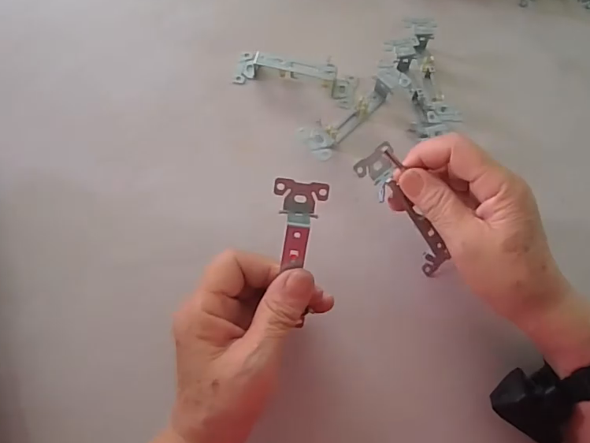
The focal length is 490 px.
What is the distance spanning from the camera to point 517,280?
273 millimetres

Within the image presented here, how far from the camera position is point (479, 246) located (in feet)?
0.921

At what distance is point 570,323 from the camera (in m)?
0.276

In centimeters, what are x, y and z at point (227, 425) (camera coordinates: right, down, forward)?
(-3.7, 11.8, 26.2)

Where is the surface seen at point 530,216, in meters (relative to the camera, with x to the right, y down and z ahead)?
(0.146, -0.002, 0.276)

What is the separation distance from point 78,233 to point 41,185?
0.206 feet

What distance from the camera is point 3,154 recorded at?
40.4 centimetres

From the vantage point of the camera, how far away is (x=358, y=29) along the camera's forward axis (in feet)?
1.388

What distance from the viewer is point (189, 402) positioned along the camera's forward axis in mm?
267

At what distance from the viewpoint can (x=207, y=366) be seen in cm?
26.3

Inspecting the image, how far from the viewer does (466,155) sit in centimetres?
29.3

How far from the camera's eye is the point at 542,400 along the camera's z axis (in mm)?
291

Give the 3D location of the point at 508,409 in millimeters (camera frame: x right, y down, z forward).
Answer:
(153, 132, 301)
